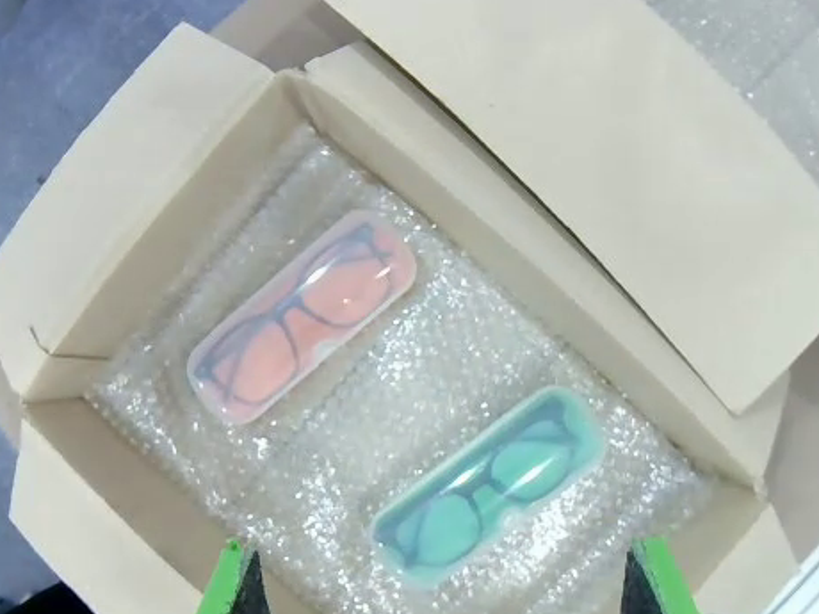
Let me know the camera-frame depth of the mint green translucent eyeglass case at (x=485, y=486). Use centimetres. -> 37.9 centimetres
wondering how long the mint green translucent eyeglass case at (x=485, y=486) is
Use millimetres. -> 149 millimetres
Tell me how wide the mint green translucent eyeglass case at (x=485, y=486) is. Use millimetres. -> 47 millimetres
